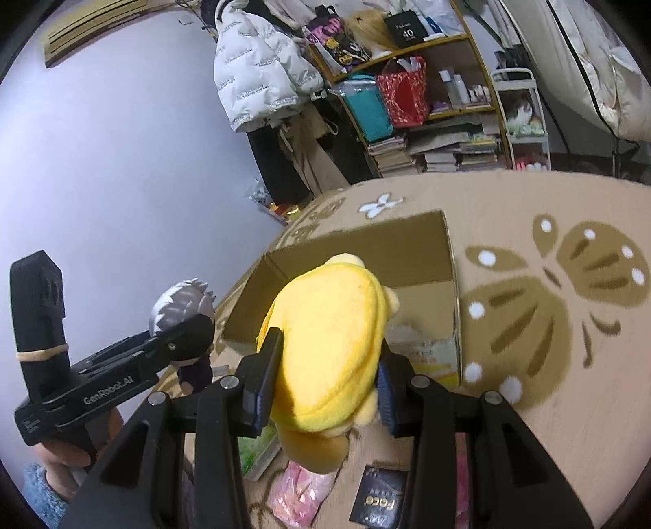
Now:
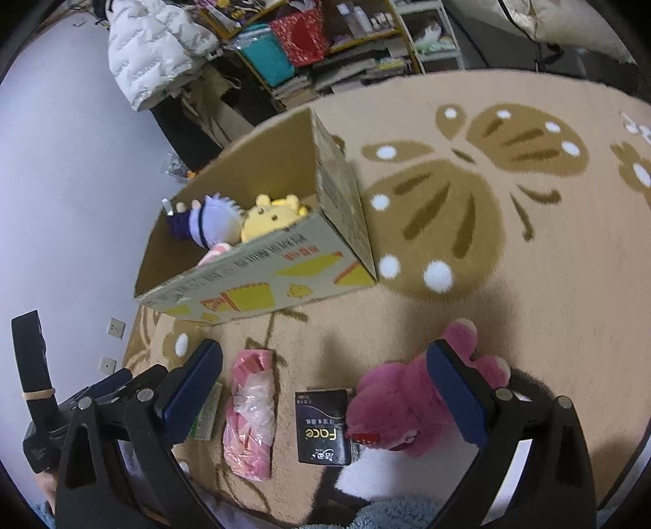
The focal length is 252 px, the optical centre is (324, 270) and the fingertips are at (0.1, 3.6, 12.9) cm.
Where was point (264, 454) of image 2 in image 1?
[314, 507]
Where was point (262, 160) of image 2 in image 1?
[382, 244]
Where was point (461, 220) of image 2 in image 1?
[540, 342]
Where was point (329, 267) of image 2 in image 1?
[433, 371]
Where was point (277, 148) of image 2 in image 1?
[400, 238]
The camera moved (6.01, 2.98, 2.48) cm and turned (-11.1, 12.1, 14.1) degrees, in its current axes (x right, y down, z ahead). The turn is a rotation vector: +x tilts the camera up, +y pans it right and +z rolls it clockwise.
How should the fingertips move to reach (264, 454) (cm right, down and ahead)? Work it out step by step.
Same point in image 1: (314, 507)
Lens distortion: too large to triangulate
Estimated depth ≈ 18.2 cm
Right of the camera ≈ -5.6 cm
Down from the camera ≈ 17.1 cm
Offset = (right, down, depth) - fingertips = (-5.6, 17.1, 18.2) - (0.1, 3.6, 12.9) = (-5.7, 13.5, 5.3) cm
Between the fingers? no
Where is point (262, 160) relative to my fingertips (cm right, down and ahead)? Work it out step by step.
Same point in image 1: (382, 244)
Lens distortion: too large to triangulate
Estimated depth ≈ 25.1 cm
Right of the camera ≈ -6.8 cm
Down from the camera ≈ -12.0 cm
Offset = (right, down, depth) - fingertips = (-6.8, -12.0, 25.1) - (0.1, 3.6, 12.9) = (-6.9, -15.6, 12.2) cm
Between the fingers? no
